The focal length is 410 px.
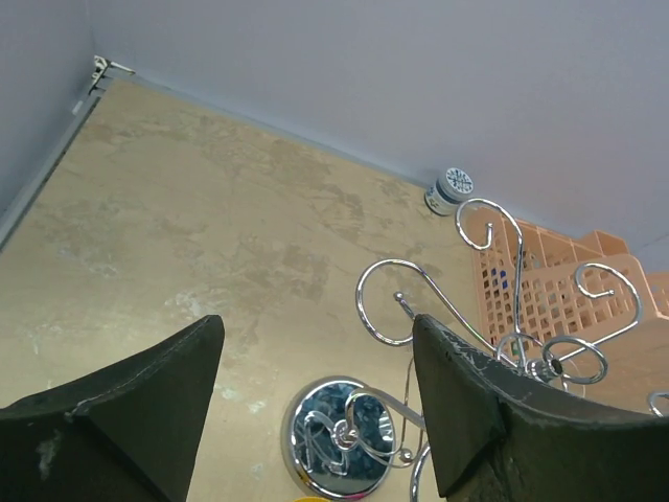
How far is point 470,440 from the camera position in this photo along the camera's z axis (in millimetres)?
86

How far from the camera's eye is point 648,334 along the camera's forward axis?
0.453 meters

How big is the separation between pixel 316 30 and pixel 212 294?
1.342ft

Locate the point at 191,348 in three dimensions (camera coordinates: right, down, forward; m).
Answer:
(-0.041, 0.026, 0.113)

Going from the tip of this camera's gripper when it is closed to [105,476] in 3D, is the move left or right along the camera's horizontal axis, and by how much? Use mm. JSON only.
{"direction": "left", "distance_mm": 33}

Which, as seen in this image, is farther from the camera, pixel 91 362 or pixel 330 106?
pixel 330 106

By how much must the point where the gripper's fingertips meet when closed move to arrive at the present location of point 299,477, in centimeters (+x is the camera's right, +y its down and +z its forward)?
(-3.8, 22.9, 31.1)

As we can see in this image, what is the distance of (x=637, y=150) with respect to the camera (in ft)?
2.369

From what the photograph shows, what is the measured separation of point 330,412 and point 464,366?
43.6cm

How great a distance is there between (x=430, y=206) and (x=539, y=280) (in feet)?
0.837

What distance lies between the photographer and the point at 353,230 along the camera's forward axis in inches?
26.63

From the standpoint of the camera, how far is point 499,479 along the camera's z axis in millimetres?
72

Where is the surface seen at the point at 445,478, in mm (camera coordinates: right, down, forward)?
(27, 57, 103)

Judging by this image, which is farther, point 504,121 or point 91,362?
point 504,121

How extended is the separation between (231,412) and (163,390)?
0.416 metres

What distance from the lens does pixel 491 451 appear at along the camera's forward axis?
2.96 inches

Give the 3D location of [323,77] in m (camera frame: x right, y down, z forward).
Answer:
(-0.026, -0.287, 0.658)

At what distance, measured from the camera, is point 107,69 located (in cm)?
65.1

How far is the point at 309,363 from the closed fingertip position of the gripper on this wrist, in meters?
0.409

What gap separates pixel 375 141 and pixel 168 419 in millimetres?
712

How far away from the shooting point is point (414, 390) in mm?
579

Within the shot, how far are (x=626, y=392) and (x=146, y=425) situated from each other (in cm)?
76.9

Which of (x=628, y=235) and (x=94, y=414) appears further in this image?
(x=628, y=235)

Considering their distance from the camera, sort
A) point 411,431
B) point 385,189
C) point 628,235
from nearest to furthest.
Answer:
point 411,431
point 385,189
point 628,235

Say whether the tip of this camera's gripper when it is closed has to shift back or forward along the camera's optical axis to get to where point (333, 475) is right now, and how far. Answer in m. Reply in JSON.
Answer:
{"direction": "forward", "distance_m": 0.318}

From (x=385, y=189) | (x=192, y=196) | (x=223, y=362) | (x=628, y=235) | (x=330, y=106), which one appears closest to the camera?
(x=223, y=362)

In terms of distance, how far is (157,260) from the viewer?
525 mm
